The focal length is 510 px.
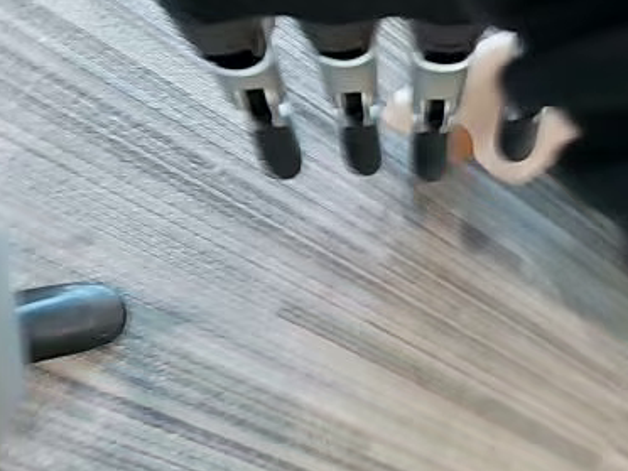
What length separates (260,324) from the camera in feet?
1.865

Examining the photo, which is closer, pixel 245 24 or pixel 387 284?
pixel 245 24

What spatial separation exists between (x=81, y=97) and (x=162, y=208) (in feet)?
0.415

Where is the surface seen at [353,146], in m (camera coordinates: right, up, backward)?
(0.015, 0.032, -0.185)

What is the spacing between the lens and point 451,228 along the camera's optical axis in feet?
2.069

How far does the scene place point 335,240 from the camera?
0.593m

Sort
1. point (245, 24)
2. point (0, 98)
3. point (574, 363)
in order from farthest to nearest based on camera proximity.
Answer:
point (574, 363) > point (0, 98) > point (245, 24)

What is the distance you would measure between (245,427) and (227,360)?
0.239ft

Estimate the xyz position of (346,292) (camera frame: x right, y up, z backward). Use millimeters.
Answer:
(40, -66, -594)

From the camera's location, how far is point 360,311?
59.6 cm

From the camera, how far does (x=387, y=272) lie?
0.607 m

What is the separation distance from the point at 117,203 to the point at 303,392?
0.894 ft

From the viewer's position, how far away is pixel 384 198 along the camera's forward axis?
61.0cm

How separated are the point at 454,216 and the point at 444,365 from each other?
0.610 feet

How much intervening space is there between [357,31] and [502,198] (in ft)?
1.856

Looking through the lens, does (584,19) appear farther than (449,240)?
No

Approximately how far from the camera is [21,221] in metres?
0.517

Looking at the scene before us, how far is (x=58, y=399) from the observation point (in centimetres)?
52.1

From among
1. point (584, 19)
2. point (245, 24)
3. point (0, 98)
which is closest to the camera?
point (584, 19)

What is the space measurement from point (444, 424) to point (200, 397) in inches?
11.36

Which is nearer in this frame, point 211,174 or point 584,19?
point 584,19

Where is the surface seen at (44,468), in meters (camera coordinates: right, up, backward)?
(-0.235, -0.208, -0.516)

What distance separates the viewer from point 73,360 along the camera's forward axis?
526mm
